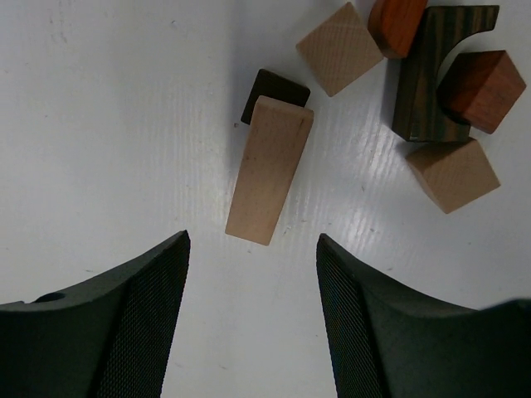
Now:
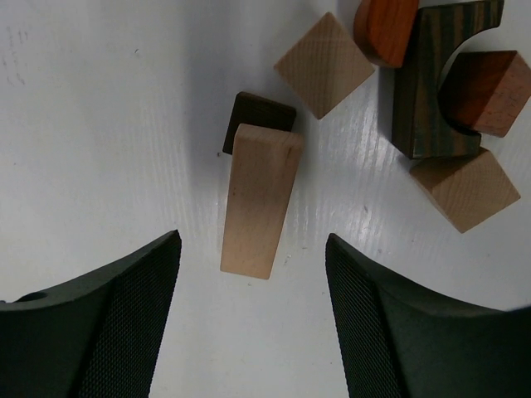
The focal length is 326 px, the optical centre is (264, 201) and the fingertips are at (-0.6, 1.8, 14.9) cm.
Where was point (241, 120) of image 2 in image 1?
[261, 93]
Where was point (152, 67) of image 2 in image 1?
[185, 38]
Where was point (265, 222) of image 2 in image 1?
[272, 188]
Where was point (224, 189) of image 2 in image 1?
[238, 155]
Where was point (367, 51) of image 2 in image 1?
[379, 41]
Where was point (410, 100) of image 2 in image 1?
[412, 88]
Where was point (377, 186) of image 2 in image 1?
[376, 168]
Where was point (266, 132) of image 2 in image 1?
[283, 104]
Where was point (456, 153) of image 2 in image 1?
[448, 139]
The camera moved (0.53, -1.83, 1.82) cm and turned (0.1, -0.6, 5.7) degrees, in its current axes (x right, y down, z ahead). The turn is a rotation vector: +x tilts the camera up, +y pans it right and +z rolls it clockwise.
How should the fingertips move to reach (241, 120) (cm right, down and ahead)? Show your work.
In image 1: (261, 93)
Lens distortion: small
Without the rotation = (261, 93) rotated by (-0.1, 0.6, -5.7) degrees = (254, 94)
Shift in y = 94 - 120 = -26 px
Pixels from centre = 94 - 201 = -107 px
Depth = (focal length × move down - pixels from centre × move ahead) / shift = (326 × (-1.83) - (-107) × 1.82) / (-26) = (-596.58 - (-194.74)) / (-26) = -401.84 / (-26) = 15.5 cm
Right of the camera = (x - centre x) × depth / focal length = (241 - 264) × 15.5 / 326 = -1.1 cm
Down from the camera = (y - centre y) × depth / focal length = (120 - 201) × 15.5 / 326 = -3.9 cm
Offset = (right, down, depth) - fingertips = (-1.1, -3.9, 15.5) - (-0.6, 1.8, 14.9) = (-0.5, -5.7, 0.6) cm
Would closing now pinch that exact spot? no
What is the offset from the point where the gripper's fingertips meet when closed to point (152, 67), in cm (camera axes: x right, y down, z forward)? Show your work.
In image 1: (185, 38)
Lens distortion: small
Without the rotation = (185, 38) rotated by (-0.1, 0.6, -5.7) degrees = (173, 48)
Shift in x = 173 - 152 = 21 px
Pixels from centre = 173 - 264 = -91 px
Depth = (focal length × move right - pixels from centre × move ahead) / shift = (326 × 0.53 - (-91) × 1.82) / 21 = (172.78 - (-165.62)) / 21 = 338.4 / 21 = 16.1 cm
Right of the camera = (x - centre x) × depth / focal length = (152 - 264) × 16.1 / 326 = -5.5 cm
Down from the camera = (y - centre y) × depth / focal length = (67 - 201) × 16.1 / 326 = -6.6 cm
Offset = (right, down, depth) - fingertips = (-5.5, -6.6, 16.1) - (-0.6, 1.8, 14.9) = (-4.9, -8.4, 1.2) cm
Would closing now pinch that exact spot? no
